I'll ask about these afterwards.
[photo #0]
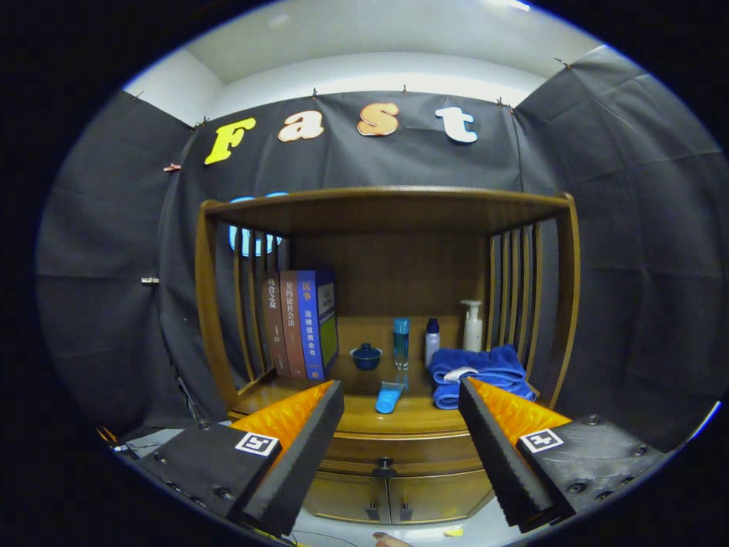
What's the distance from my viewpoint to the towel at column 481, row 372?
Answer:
approximately 357 millimetres
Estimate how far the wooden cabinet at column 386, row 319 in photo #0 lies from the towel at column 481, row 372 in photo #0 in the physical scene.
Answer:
approximately 331 millimetres
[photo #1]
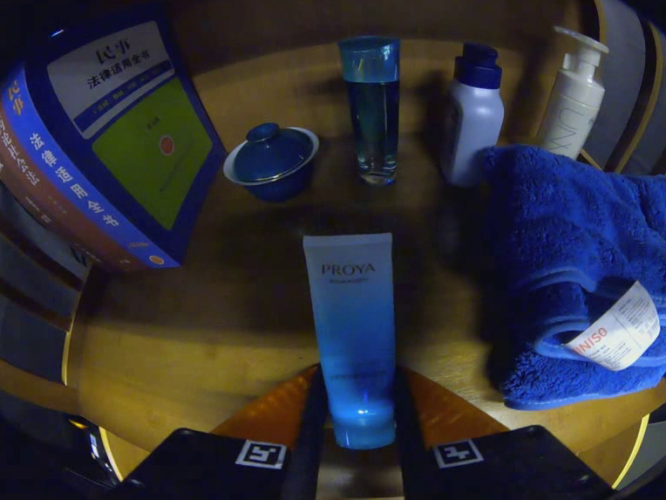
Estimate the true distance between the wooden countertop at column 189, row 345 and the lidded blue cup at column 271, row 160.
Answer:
approximately 174 millimetres
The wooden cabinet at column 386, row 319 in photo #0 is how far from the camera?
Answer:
approximately 654 millimetres
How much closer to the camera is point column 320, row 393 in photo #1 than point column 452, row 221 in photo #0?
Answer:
330 millimetres
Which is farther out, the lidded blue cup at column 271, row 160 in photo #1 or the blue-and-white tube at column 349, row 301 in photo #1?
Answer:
the lidded blue cup
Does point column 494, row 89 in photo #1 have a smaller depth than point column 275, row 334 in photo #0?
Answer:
yes
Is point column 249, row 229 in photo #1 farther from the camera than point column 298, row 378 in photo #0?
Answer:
no
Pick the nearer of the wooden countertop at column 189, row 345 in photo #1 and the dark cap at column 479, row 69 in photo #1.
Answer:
the dark cap
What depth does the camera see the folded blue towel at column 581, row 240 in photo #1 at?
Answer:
approximately 89 millimetres
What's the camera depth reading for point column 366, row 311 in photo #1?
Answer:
approximately 111 millimetres
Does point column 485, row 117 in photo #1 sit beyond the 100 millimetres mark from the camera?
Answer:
yes
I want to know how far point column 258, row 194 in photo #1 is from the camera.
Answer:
approximately 233 millimetres
